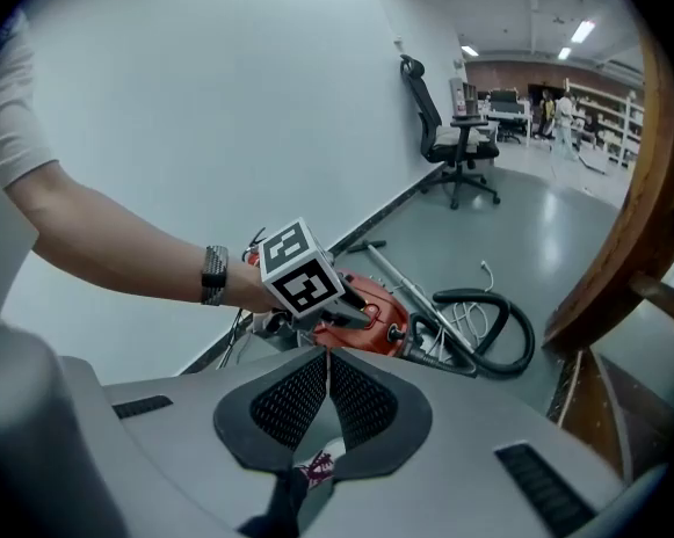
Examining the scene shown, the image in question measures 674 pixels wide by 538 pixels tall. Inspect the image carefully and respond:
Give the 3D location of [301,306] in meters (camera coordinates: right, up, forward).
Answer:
(-0.039, -0.042, 0.189)

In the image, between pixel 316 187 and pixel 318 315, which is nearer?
pixel 318 315

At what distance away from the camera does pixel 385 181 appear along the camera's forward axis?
1.192 meters

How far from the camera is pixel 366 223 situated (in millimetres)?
1242

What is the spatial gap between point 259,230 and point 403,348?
0.765 meters

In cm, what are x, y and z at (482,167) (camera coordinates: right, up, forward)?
(167.1, 113.1, 150.1)

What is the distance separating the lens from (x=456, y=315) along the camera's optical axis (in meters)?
0.686

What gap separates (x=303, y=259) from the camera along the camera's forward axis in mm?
160

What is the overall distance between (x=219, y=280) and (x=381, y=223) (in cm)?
131.2

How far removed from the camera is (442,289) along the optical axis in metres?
0.811

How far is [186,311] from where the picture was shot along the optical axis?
68.8 centimetres

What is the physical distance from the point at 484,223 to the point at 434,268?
1.971ft

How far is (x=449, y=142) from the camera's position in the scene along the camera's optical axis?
3.105 ft

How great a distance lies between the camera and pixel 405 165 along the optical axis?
1.260m

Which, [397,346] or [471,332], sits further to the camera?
[471,332]

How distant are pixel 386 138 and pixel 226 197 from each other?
1098 millimetres

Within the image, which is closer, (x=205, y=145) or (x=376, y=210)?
(x=205, y=145)

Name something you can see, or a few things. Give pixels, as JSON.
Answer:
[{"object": "vacuum", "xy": [368, 311]}]
